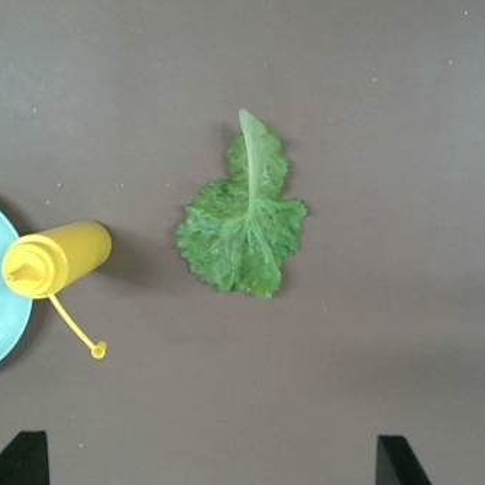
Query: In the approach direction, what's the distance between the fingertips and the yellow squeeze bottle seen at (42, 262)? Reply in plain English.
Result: Along the tool axis, the yellow squeeze bottle seen at (42, 262) sits beyond the tool tip by 233 mm.
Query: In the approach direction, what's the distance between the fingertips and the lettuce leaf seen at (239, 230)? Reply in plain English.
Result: Along the tool axis, the lettuce leaf seen at (239, 230) sits beyond the tool tip by 368 mm.
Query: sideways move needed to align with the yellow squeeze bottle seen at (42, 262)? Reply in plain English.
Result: In the left-right direction, the yellow squeeze bottle seen at (42, 262) is displaced from the claw by 135 mm to the left.
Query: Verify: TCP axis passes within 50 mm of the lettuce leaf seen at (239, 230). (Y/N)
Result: Y
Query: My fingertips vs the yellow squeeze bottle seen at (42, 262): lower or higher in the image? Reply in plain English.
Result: In the image, the fingertips appear lower than the yellow squeeze bottle seen at (42, 262).
